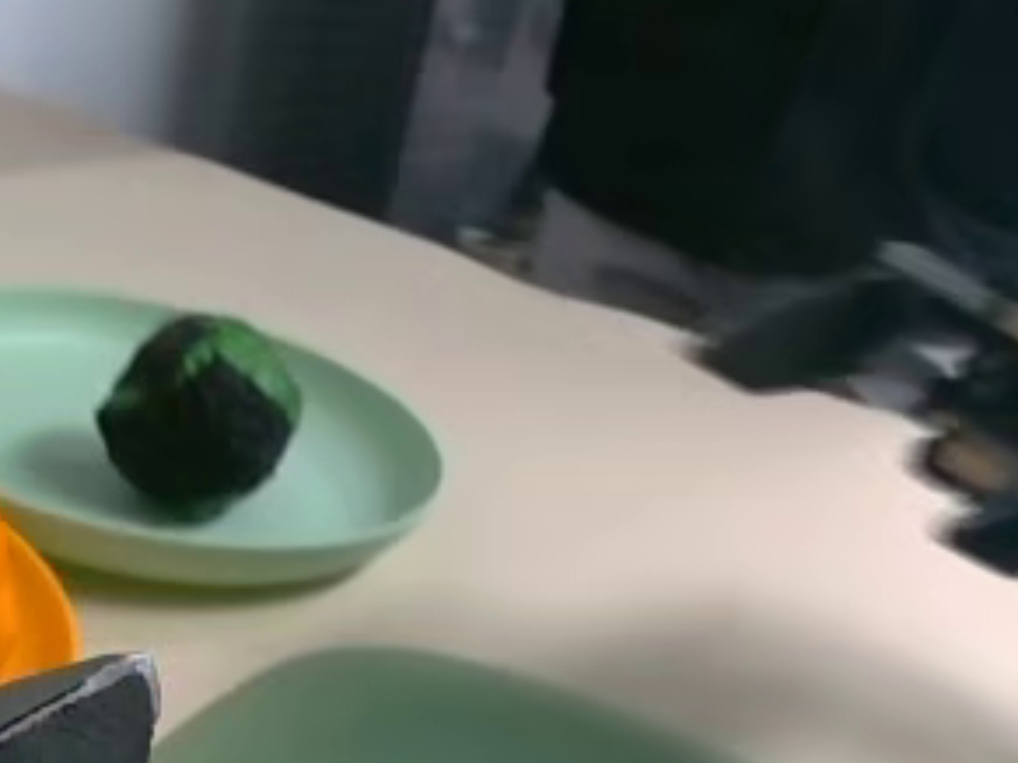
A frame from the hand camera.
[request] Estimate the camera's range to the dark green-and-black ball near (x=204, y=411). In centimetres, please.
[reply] The camera is 40.6 centimetres from the dark green-and-black ball near (x=204, y=411).
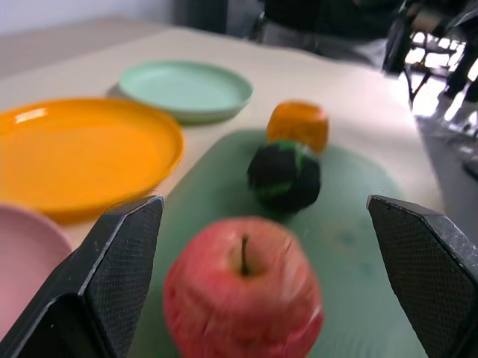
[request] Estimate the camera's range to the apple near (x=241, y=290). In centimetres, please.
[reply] The camera is 11.9 centimetres from the apple near (x=241, y=290).
